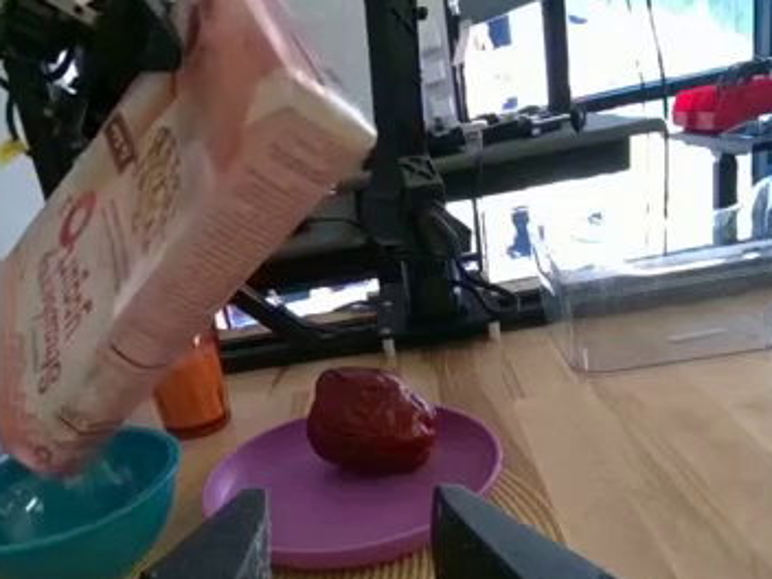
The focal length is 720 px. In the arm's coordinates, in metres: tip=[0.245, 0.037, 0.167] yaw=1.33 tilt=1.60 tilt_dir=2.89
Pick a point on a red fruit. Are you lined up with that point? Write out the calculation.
Red fruit: at (371, 424)
Spot straight below the gripper: below the image
Error right in the image ≈ 0.022 m
Error up in the image ≈ 0.332 m
Image right, in the arm's axes = (cos(yaw), sin(yaw)) = (cos(1.33), sin(1.33)) = (0.238, 0.971)
Image up, in the arm's axes = (-sin(yaw), cos(yaw)) = (-0.971, 0.238)
Move = error right * image right + error up * image up = 0.022 * (0.238, 0.971) + 0.332 * (-0.971, 0.238) = (-0.317, 0.100) m
New position = tip + move = (0.245, 0.037) + (-0.317, 0.100) = (-0.072, 0.137) m
Distance to move = sqrt((-0.317)^2 + 0.100^2) = 0.332 m
Lined up (within 0.02 m)? 0.332 >= 0.02, so no
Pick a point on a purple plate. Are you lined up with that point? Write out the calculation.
Purple plate: at (352, 520)
Spot straight below the gripper: below the image
Error right in the image ≈ -0.002 m
Error up in the image ≈ 0.299 m
Image right, in the arm's axes = (cos(yaw), sin(yaw)) = (cos(1.33), sin(1.33)) = (0.238, 0.971)
Image up, in the arm's axes = (-sin(yaw), cos(yaw)) = (-0.971, 0.238)
Move = error right * image right + error up * image up = -0.002 * (0.238, 0.971) + 0.299 * (-0.971, 0.238) = (-0.291, 0.069) m
New position = tip + move = (0.245, 0.037) + (-0.291, 0.069) = (-0.046, 0.106) m
Distance to move = sqrt((-0.291)^2 + 0.069^2) = 0.299 m
Lined up (within 0.02 m)? 0.299 >= 0.02, so no
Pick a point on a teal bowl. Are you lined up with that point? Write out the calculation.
Teal bowl: at (5, 523)
Spot straight below the gripper: below the image
Error right in the image ≈ -0.227 m
Error up in the image ≈ 0.321 m
Image right, in the arm's axes = (cos(yaw), sin(yaw)) = (cos(1.33), sin(1.33)) = (0.238, 0.971)
Image up, in the arm's axes = (-sin(yaw), cos(yaw)) = (-0.971, 0.238)
Move = error right * image right + error up * image up = -0.227 * (0.238, 0.971) + 0.321 * (-0.971, 0.238) = (-0.366, -0.144) m
New position = tip + move = (0.245, 0.037) + (-0.366, -0.144) = (-0.121, -0.107) m
Distance to move = sqrt((-0.366)^2 + (-0.144)^2) = 0.393 m
Lined up (within 0.02 m)? 0.393 >= 0.02, so no
